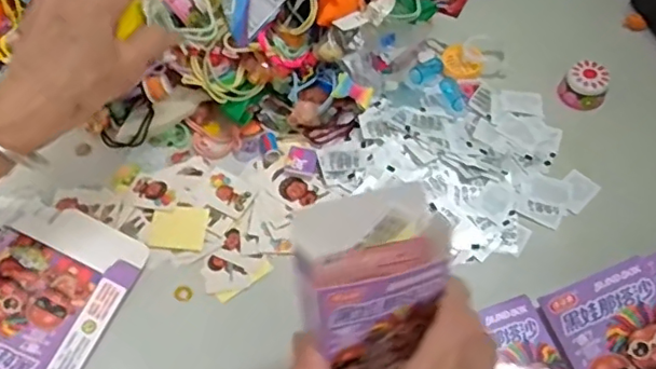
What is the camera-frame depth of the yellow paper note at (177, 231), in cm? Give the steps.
Opposite edges: (146, 231), (206, 231)
True span across the view ~ 4.2 cm
Apparent span = 206 - 146 = 60 px
Focal length ~ 610 px
Depth = focal length * true span / apparent span = 610 * 4.2 / 60 = 42.7 cm
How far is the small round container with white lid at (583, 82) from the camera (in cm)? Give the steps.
Opposite edges: (557, 87), (608, 87)
True span across the view ~ 4.0 cm
Apparent span = 608 - 557 = 51 px
Depth = focal length * true span / apparent span = 610 * 4.0 / 51 = 47.8 cm
